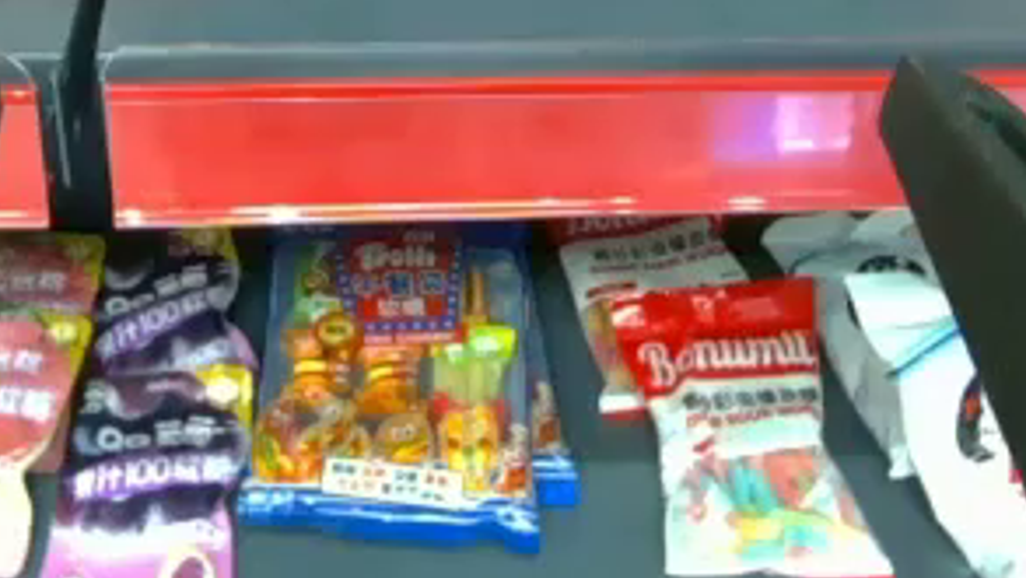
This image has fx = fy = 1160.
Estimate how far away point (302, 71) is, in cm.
29.7
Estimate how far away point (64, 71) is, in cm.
29.8
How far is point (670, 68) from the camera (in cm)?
29.9
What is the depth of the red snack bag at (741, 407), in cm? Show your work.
True span ≈ 15.5 cm
Endpoints: (714, 288), (779, 571)
Span in the image = sqrt((779 - 714)^2 + (571 - 288)^2) = 290 px
Distance = focal length * true span / span in the image = 1160 * 15.5 / 290 = 62.0 cm
